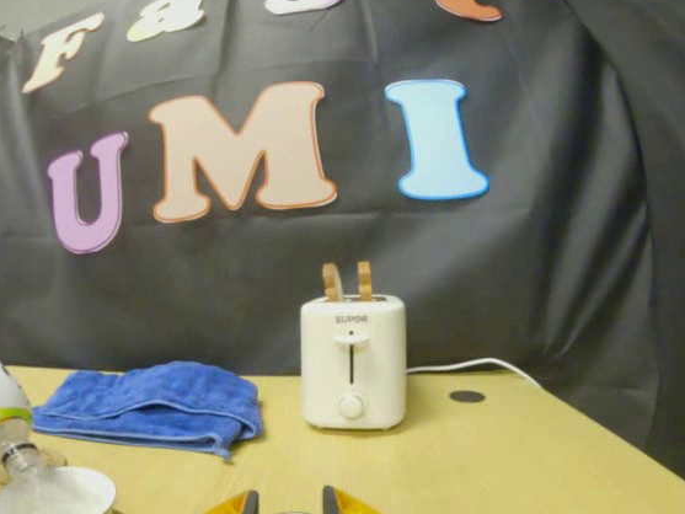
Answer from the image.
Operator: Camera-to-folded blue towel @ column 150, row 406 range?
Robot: 0.422 m
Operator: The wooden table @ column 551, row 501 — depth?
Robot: 0.252 m
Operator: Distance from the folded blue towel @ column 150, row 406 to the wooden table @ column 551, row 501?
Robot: 0.472 m
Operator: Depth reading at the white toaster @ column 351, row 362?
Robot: 0.446 m
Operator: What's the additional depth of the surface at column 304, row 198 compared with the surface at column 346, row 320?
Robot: 0.343 m
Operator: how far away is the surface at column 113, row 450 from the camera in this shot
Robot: 0.353 m
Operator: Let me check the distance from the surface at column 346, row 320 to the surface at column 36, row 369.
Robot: 0.813 m
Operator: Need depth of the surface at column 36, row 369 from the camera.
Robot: 0.712 m
